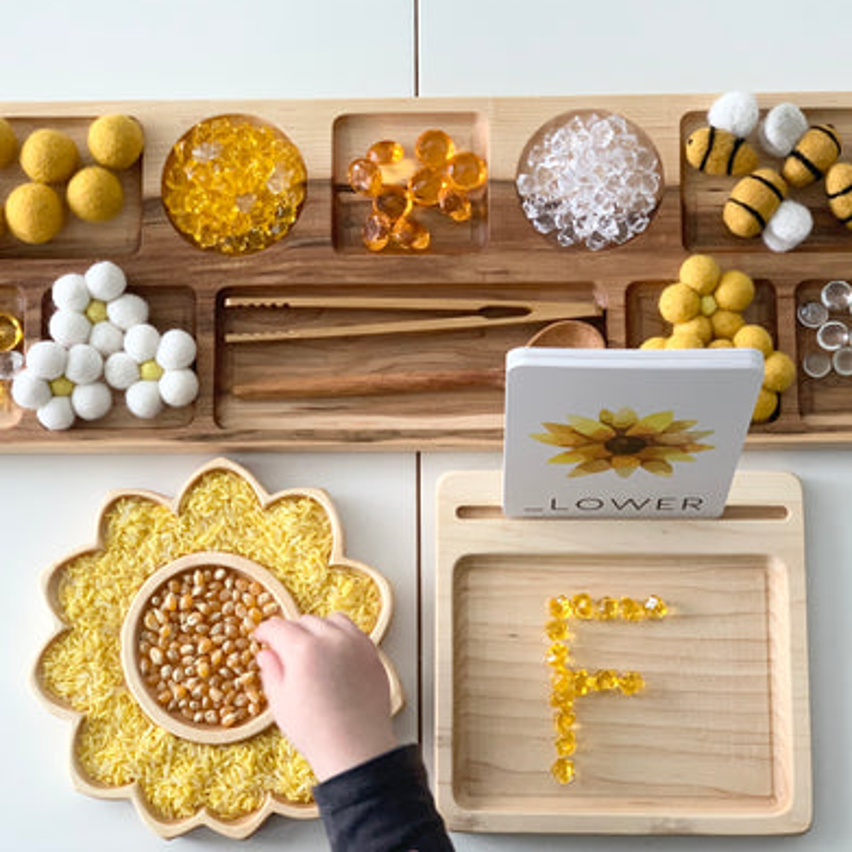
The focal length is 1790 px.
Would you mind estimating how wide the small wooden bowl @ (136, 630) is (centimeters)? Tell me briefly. Best guess: 8.9 cm.
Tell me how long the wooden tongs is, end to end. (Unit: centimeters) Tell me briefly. around 18.8 cm
